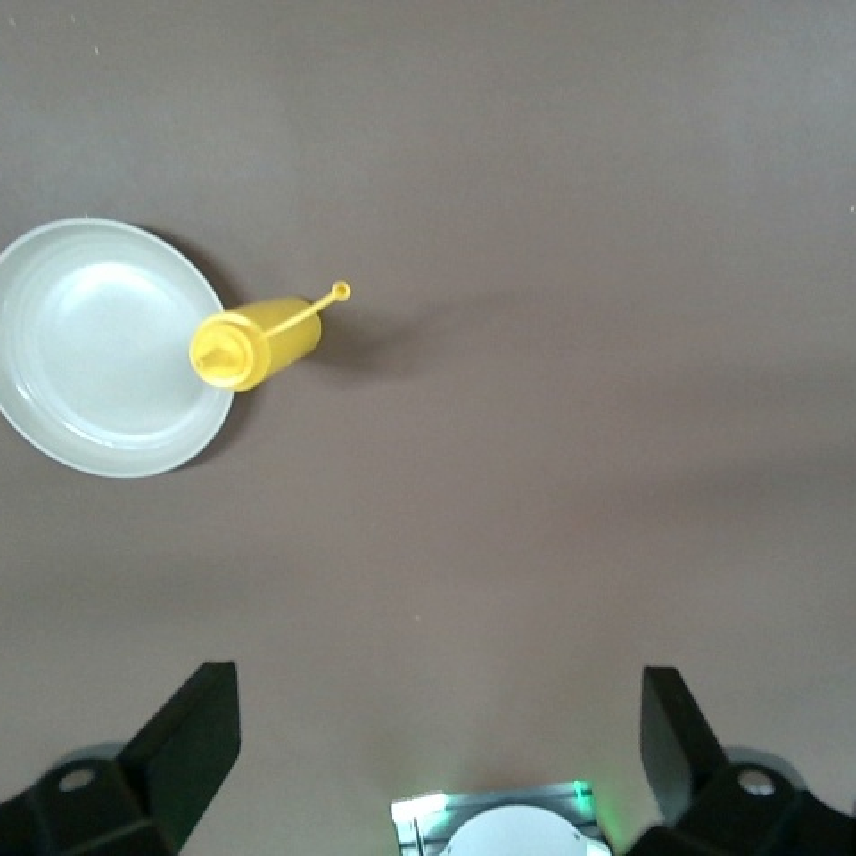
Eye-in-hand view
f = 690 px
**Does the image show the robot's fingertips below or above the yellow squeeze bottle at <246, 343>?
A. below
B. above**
A.

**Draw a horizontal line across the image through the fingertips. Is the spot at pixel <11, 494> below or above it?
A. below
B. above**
B.

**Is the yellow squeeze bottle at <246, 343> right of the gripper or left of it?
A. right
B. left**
B.

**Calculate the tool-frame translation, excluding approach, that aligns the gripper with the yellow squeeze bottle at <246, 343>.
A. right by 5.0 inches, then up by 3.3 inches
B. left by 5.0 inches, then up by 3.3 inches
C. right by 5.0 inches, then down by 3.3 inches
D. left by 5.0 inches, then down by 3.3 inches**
B.

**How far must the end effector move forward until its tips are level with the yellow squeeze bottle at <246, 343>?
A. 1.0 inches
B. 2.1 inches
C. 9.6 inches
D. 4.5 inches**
C.

